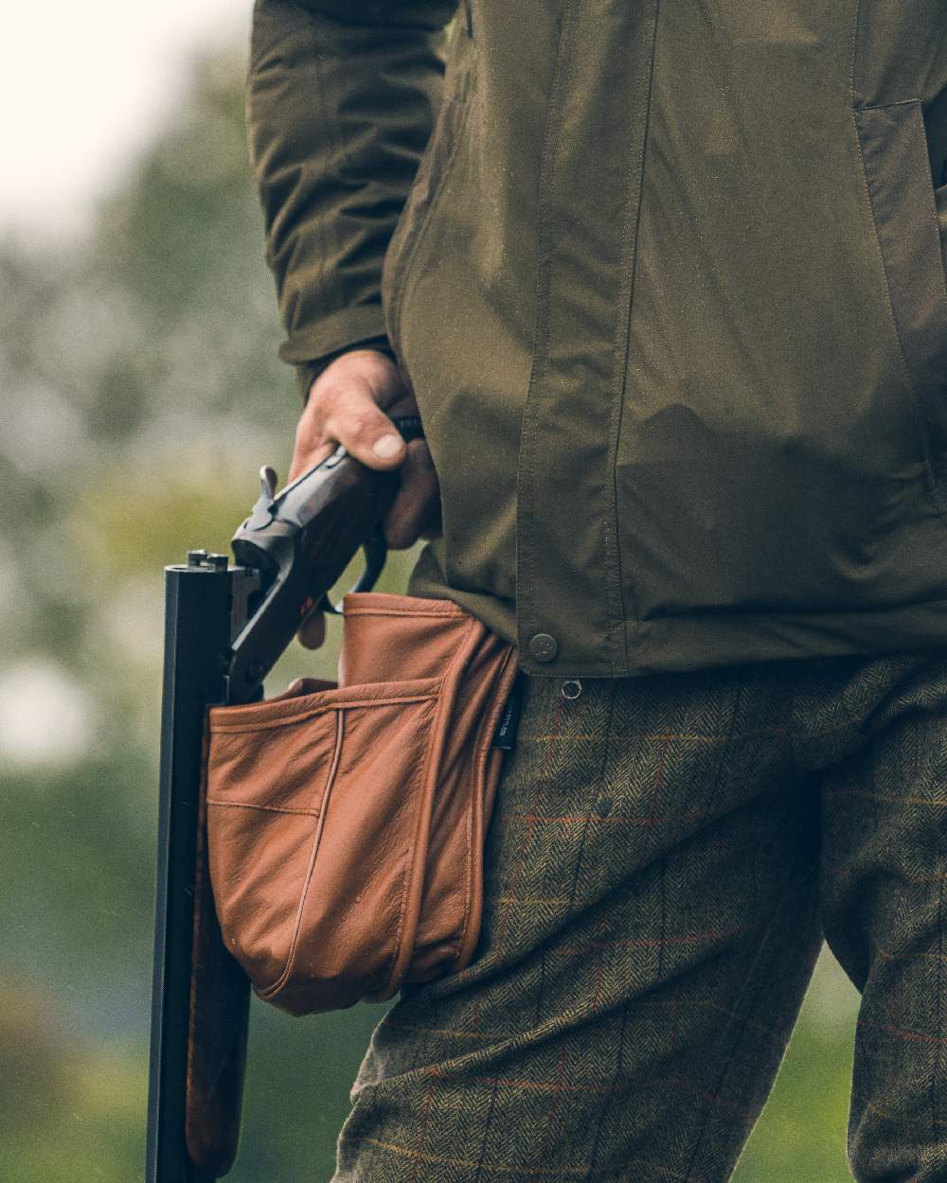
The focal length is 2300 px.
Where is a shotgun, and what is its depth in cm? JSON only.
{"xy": [209, 676], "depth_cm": 147.0}
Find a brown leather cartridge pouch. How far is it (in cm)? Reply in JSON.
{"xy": [359, 808], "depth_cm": 141.6}
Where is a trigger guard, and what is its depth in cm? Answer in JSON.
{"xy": [367, 575], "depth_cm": 158.9}
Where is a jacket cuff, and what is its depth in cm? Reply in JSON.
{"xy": [335, 342], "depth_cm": 159.2}
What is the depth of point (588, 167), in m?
1.36
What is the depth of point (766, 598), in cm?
133.5
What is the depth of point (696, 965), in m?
1.41
